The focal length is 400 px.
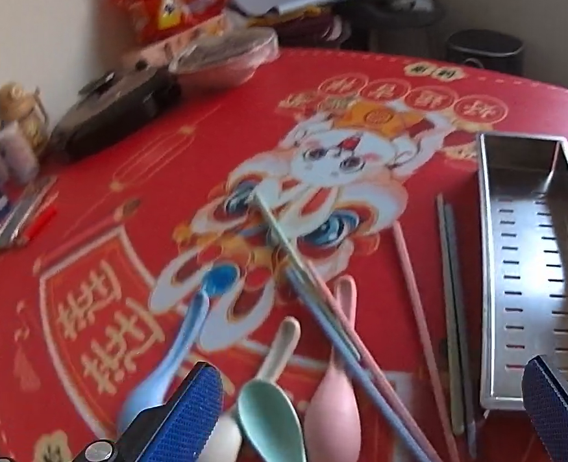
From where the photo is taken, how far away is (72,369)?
32.7 centimetres

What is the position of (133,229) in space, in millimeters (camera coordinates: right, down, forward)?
(-179, -5, 453)

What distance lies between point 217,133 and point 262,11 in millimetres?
564

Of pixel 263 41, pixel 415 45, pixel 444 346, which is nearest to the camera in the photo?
pixel 444 346

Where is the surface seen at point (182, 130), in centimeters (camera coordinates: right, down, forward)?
(-16.6, -15.9, 61.3)

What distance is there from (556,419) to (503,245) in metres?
0.255

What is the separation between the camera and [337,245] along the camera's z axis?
13.78 inches

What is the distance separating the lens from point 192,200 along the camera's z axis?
460 mm

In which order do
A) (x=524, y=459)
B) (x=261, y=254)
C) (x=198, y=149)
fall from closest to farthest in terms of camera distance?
1. (x=524, y=459)
2. (x=261, y=254)
3. (x=198, y=149)

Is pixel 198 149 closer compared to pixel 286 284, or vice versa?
pixel 286 284

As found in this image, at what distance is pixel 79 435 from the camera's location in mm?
274

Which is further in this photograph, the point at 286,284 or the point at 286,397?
the point at 286,284

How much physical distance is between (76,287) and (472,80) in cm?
60.1

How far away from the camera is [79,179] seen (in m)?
0.600

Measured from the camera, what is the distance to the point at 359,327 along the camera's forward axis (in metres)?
0.284

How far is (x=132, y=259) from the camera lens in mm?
411

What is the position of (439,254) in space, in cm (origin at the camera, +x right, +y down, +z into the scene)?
(12.7, 1.9, 31.2)

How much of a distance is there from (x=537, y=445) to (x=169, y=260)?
1.167 feet

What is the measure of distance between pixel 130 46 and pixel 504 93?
32.81 inches

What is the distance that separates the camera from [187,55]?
694mm

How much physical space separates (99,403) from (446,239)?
12.89 inches

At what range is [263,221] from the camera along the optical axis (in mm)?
399

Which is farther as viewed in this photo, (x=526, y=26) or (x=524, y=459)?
(x=526, y=26)
